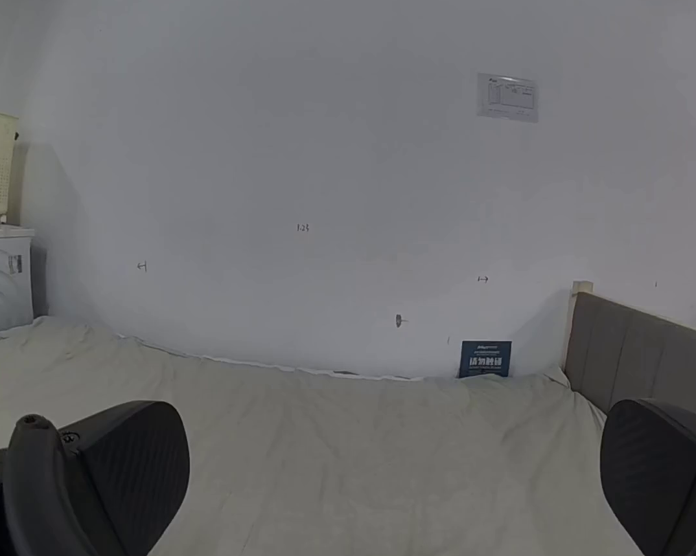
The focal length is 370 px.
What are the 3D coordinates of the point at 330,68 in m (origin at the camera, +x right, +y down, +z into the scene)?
(-0.076, -0.710, 1.124)

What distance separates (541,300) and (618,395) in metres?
0.485

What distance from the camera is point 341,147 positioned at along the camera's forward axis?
1.161m

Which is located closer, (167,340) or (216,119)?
(216,119)

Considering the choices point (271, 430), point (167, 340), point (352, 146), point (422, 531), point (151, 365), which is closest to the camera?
point (422, 531)

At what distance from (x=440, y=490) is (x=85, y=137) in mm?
1751

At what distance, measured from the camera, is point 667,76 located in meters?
0.967

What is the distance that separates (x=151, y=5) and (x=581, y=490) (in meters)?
2.108

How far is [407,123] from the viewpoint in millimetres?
1127

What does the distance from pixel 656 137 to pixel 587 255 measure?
1.961 feet

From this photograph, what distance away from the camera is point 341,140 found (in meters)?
1.158

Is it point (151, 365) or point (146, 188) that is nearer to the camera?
point (151, 365)

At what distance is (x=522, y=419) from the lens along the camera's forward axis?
2.735 ft

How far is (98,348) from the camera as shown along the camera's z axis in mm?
1060

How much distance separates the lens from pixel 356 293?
48.12 inches

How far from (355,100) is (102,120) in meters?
1.086

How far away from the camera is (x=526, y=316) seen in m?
1.171

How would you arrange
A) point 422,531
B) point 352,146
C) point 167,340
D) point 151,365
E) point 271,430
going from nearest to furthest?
point 422,531 → point 271,430 → point 151,365 → point 352,146 → point 167,340

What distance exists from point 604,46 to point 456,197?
2.967 feet

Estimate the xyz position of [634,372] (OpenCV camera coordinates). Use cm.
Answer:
(66.4, 25.4, 68.2)

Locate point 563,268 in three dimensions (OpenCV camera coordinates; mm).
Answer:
(746, -16, 1135)

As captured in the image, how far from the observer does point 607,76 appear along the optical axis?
1.011 metres

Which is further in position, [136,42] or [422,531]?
[136,42]
